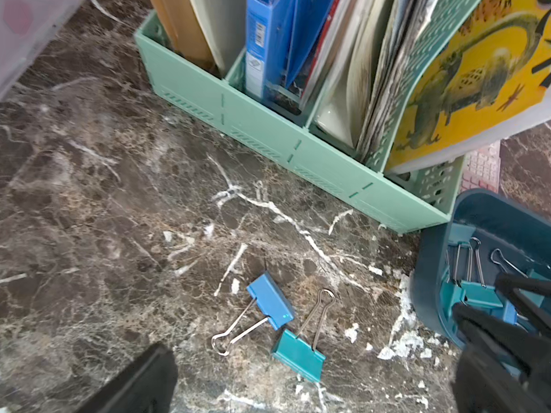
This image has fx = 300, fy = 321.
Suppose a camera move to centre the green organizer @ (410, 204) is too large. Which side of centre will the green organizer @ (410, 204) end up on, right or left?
left
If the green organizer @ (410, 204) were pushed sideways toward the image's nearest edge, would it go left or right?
right
